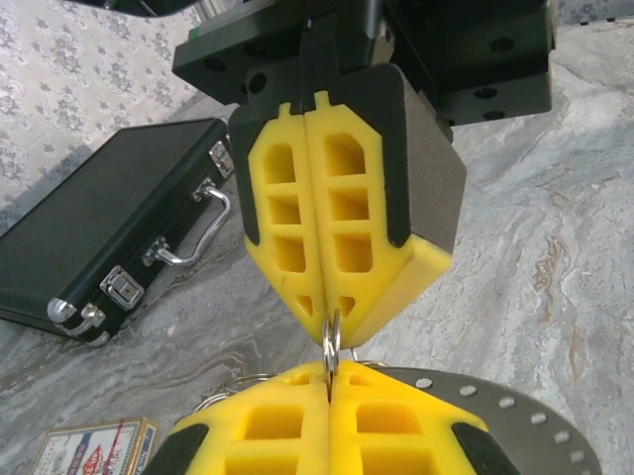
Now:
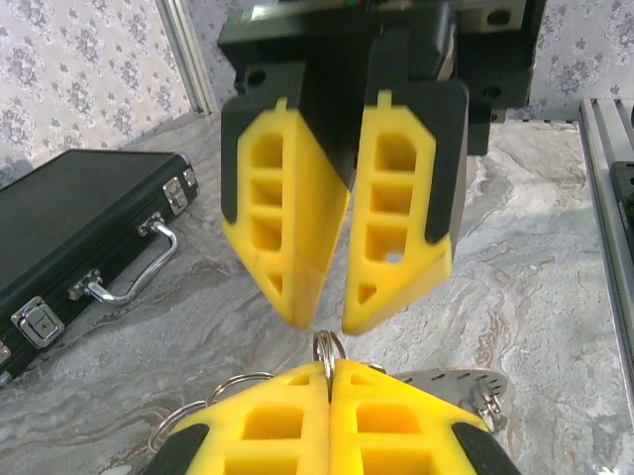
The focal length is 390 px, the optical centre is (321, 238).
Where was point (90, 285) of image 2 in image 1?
[159, 251]
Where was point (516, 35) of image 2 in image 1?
moved
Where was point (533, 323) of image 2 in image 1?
[595, 243]
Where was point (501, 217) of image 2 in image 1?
[557, 137]
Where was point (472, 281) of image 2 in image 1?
[526, 208]
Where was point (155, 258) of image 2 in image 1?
[211, 221]
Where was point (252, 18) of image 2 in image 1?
moved
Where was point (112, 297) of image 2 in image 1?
[180, 260]
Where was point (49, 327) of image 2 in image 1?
[131, 291]
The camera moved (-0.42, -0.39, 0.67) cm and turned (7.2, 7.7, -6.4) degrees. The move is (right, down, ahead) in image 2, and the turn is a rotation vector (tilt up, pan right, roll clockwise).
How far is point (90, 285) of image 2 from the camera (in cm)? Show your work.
Match in image 1: (159, 251)
Lens distortion: small
With the camera's turn undone = (159, 251) rotated by (-7.2, -7.7, 6.4) degrees = (88, 280)
Shift in y = 280 − 285 = -5 px, too small to triangulate
Estimated depth ≈ 35.3 cm
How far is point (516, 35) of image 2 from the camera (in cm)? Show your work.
Match in image 1: it moved, so can't triangulate
Estimated depth ≈ 10.9 cm
